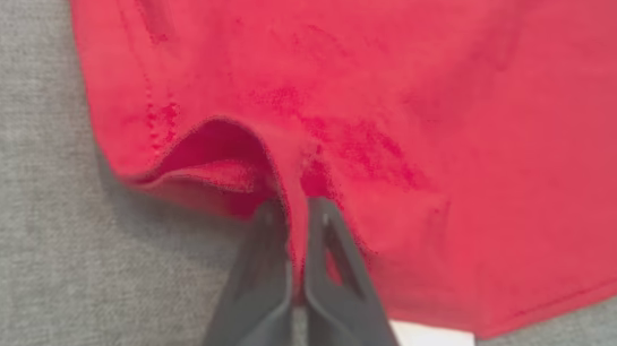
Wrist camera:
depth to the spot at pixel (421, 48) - 16.9 centimetres
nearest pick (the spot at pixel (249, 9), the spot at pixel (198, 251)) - the spot at pixel (198, 251)
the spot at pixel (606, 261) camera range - 15.8 centimetres
